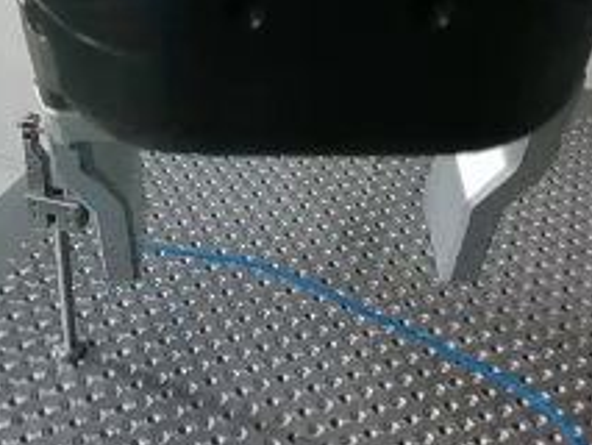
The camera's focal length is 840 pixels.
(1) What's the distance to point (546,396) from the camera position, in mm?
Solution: 537 mm
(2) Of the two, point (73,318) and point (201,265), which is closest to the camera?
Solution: point (73,318)
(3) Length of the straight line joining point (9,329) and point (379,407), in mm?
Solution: 238 mm
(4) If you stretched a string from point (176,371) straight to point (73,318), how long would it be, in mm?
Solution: 72 mm
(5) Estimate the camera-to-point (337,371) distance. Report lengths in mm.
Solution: 535 mm
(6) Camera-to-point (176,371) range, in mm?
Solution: 522 mm
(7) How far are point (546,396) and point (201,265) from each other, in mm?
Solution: 242 mm
